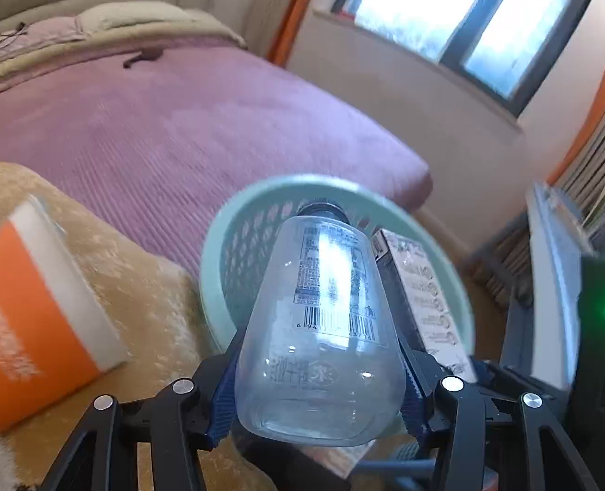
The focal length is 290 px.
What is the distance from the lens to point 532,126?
1096mm

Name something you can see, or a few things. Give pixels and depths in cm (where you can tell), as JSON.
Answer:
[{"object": "yellow furry rug", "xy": [153, 278], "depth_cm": 15.6}, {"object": "clear empty bottle", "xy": [320, 324]}, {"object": "pale green basket", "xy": [236, 213], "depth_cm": 22.7}, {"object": "orange-and-white carton", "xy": [19, 324]}]

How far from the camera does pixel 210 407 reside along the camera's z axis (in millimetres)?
68

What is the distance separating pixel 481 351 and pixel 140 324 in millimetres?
1551

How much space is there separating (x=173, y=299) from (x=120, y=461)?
4.53 inches

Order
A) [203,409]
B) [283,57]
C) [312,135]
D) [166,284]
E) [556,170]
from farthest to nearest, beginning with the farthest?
[283,57] → [556,170] → [312,135] → [166,284] → [203,409]

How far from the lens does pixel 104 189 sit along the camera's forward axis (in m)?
0.412

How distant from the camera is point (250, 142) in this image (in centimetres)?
65.6

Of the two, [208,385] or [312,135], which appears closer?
[208,385]

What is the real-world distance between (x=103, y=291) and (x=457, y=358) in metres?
0.218

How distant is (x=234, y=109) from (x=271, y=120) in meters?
0.117

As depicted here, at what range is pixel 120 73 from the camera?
754mm

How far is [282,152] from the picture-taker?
674 millimetres

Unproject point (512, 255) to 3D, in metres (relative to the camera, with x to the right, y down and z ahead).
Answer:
(1.251, 0.043, 1.373)

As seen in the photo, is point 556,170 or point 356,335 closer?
point 356,335

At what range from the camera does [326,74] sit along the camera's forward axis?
1.779 metres

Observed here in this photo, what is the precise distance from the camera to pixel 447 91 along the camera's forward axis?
4.426ft

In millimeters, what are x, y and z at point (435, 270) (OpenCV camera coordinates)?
(156, 28, 308)
